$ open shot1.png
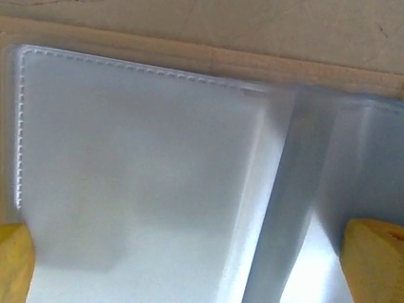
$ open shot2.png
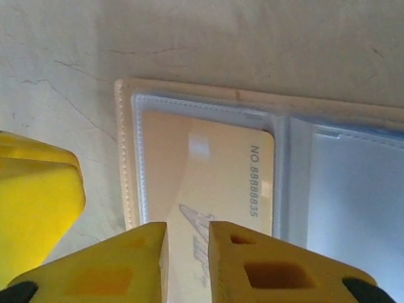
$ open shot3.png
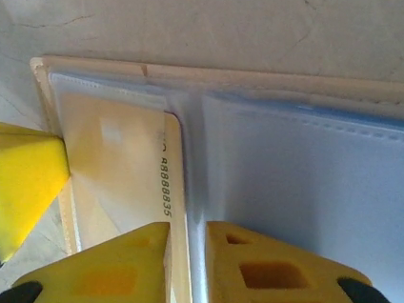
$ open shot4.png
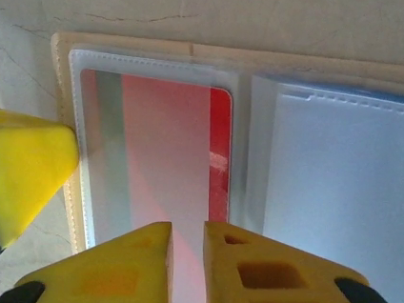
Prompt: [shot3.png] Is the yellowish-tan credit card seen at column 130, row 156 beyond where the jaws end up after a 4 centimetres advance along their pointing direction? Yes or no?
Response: no

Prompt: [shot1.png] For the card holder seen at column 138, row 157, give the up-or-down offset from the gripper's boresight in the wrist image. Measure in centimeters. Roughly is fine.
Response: up 2 centimetres

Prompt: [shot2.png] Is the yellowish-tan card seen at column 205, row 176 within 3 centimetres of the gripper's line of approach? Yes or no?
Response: yes

